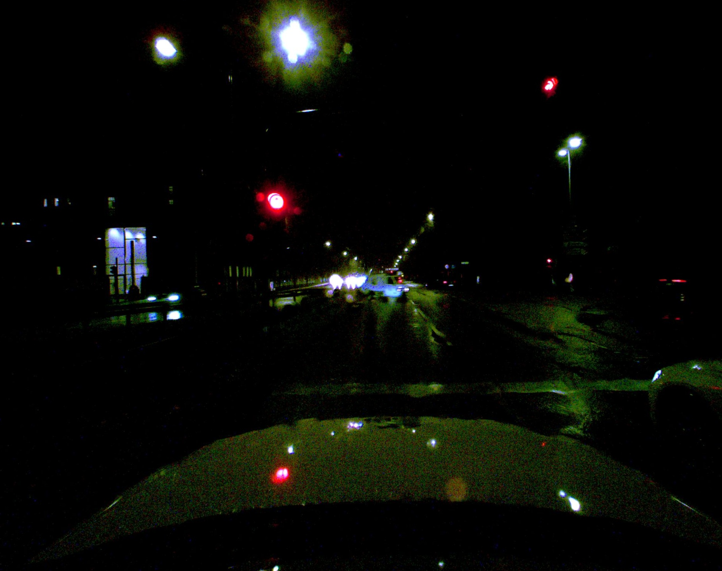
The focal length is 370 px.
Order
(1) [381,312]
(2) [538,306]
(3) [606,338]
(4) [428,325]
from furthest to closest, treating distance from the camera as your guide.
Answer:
(1) [381,312] > (2) [538,306] > (4) [428,325] > (3) [606,338]

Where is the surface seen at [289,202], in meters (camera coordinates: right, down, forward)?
(-1.73, -2.02, 9.19)

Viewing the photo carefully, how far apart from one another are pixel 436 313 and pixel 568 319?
5.00 m

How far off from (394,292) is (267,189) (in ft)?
48.0

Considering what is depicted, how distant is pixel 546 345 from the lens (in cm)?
778

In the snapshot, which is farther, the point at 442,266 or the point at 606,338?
the point at 442,266

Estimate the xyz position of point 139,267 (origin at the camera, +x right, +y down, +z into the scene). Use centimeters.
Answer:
(-1709, -137, 2990)

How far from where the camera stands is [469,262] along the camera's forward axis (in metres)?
45.1

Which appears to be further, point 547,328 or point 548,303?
point 548,303

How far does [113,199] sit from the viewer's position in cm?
4468

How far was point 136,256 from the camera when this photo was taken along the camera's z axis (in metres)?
29.9

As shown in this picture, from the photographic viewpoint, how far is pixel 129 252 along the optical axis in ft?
97.3

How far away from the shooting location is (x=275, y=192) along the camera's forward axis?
9.00 m

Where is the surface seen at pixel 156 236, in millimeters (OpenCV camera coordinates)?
(-23428, -5610, 44174)

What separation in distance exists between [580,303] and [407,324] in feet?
34.5

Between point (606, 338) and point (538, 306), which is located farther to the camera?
point (538, 306)

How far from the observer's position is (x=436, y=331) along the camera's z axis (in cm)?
1014

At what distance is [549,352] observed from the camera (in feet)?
23.6

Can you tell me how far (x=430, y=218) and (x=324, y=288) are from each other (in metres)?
39.3

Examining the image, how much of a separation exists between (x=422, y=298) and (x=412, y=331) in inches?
547

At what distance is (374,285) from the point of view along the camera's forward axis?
77.5 ft

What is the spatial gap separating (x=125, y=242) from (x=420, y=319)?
1041 inches

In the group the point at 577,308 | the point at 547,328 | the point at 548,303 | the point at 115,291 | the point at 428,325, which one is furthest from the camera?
the point at 115,291
